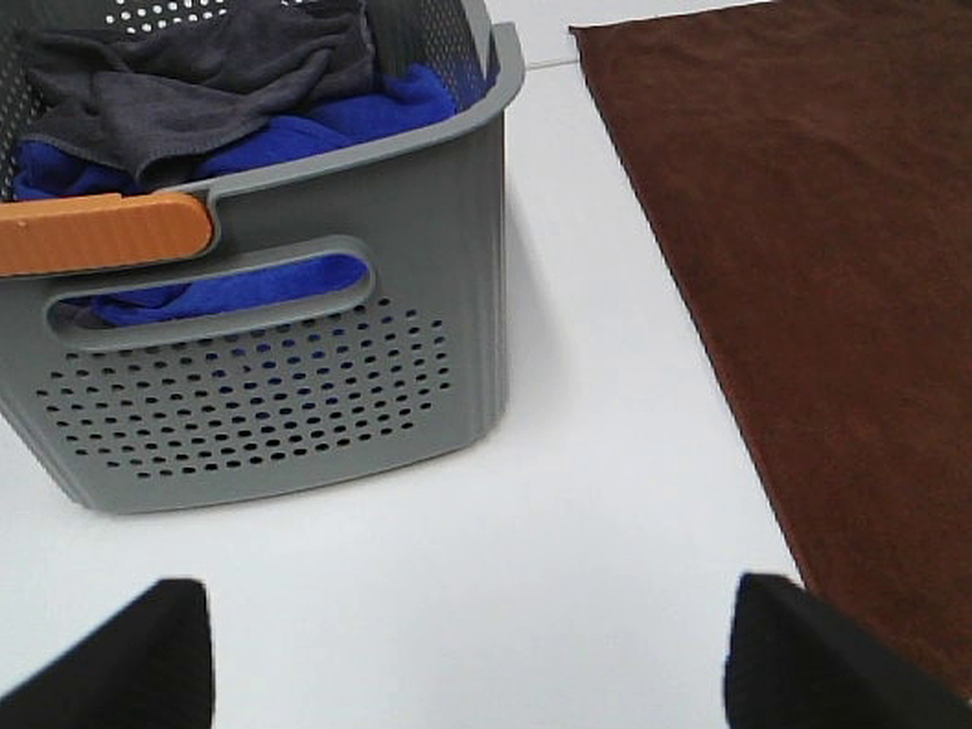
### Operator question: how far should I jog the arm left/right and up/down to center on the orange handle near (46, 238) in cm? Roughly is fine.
Left by 14cm, up by 1cm.

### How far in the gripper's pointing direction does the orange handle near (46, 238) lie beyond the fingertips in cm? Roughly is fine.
21cm.

